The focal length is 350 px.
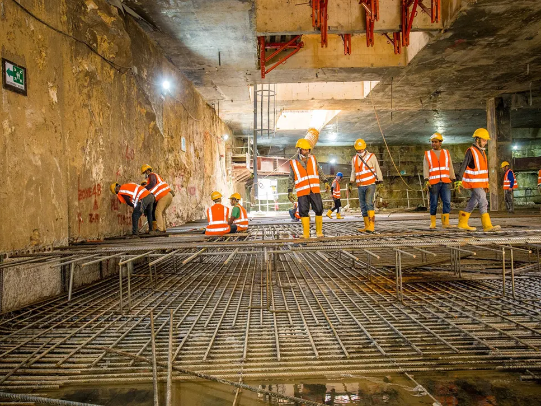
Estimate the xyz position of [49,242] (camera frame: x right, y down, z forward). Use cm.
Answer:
(-305, 55, 492)

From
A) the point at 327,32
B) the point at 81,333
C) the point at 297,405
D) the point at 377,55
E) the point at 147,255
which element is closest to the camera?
the point at 297,405

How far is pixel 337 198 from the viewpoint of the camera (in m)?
12.5

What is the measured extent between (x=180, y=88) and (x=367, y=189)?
7.07 meters

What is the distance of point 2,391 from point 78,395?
509 mm

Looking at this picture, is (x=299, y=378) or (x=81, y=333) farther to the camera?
(x=81, y=333)

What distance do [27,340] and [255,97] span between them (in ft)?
29.9

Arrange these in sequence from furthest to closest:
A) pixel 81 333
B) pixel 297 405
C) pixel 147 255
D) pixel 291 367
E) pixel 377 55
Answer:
pixel 377 55
pixel 147 255
pixel 81 333
pixel 291 367
pixel 297 405

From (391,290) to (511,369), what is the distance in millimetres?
2295

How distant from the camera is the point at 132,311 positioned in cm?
406

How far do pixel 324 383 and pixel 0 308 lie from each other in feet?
12.5

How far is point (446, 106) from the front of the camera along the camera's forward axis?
16.3 metres

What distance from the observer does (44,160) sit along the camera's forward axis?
486cm

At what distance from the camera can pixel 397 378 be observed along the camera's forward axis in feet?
7.96

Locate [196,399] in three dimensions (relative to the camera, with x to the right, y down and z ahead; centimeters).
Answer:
(-47, 125, 226)

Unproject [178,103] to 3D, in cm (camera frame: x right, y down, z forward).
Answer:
(-279, -299, 1073)

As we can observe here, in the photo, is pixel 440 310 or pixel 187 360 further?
pixel 440 310

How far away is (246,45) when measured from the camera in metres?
9.24

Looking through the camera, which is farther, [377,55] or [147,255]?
[377,55]

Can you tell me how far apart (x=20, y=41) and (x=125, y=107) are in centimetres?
275

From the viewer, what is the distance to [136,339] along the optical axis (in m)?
3.23

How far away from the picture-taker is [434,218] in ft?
22.3

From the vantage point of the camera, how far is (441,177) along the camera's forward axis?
666 centimetres
